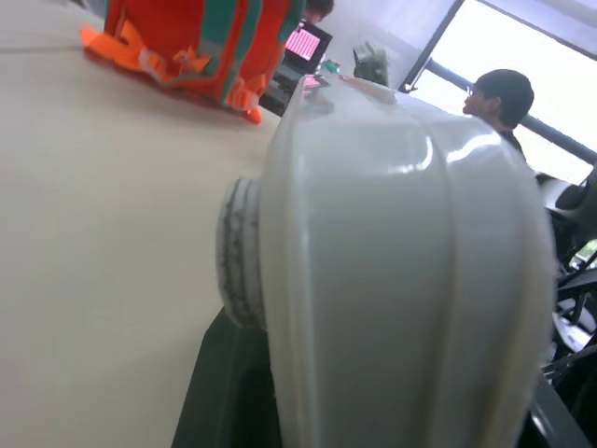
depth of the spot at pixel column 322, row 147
2.4 inches

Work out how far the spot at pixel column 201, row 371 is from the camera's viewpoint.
2.4 inches

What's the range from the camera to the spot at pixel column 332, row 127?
2.6 inches

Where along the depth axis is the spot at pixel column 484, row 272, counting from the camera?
2.1 inches

